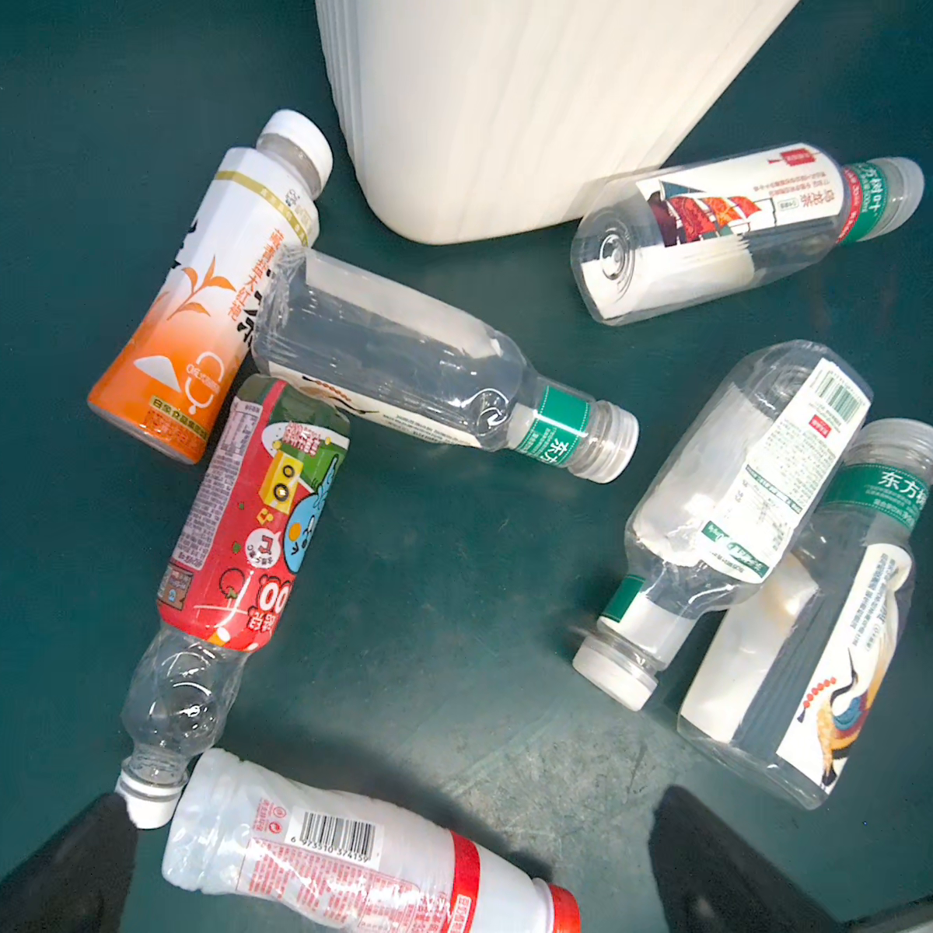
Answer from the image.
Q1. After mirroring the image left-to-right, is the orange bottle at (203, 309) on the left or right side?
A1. right

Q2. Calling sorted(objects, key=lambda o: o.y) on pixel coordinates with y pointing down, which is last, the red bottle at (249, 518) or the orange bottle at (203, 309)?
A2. the red bottle

